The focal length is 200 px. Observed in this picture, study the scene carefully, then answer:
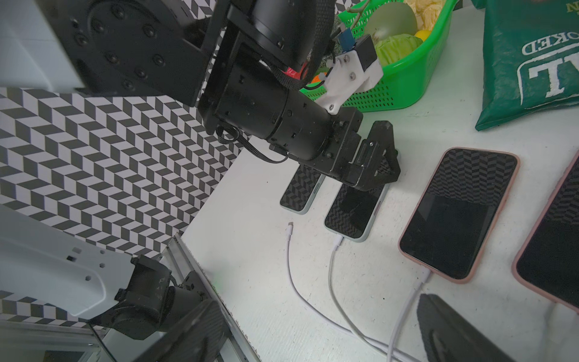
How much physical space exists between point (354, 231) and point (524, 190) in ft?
0.58

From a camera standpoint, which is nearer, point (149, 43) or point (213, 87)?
point (149, 43)

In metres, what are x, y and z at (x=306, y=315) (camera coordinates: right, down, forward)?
(0.010, 0.157, 0.265)

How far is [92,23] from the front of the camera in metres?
0.11

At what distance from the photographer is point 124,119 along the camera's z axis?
473mm

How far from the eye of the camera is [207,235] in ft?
1.62

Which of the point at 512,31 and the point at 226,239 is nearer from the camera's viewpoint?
the point at 512,31

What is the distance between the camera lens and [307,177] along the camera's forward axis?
0.38m

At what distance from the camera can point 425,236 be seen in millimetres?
229

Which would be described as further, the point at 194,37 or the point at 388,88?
the point at 388,88

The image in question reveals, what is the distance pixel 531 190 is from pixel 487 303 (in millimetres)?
115

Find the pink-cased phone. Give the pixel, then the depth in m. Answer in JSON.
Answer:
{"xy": [457, 213], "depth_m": 0.221}

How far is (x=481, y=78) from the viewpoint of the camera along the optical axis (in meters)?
0.29

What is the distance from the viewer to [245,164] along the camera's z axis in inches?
22.50

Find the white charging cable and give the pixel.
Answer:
(338,244)

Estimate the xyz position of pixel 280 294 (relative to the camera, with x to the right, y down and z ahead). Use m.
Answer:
(-0.028, 0.150, 0.302)

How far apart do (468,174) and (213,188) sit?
620 millimetres

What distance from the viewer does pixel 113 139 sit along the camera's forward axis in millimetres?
470

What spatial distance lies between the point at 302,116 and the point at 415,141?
201 millimetres
